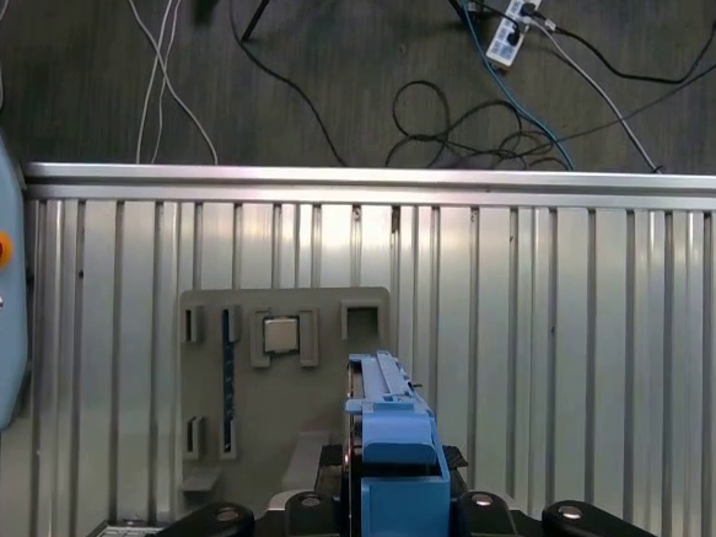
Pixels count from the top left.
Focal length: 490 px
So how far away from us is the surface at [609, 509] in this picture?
Approximately 0.48 m.
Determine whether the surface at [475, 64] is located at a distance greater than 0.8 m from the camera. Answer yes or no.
Yes
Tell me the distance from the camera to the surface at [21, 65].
Roughly 1.36 m.
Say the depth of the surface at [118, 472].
The camera is 0.48 m from the surface at [118, 472].
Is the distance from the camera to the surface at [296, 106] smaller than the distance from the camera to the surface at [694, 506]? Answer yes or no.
No
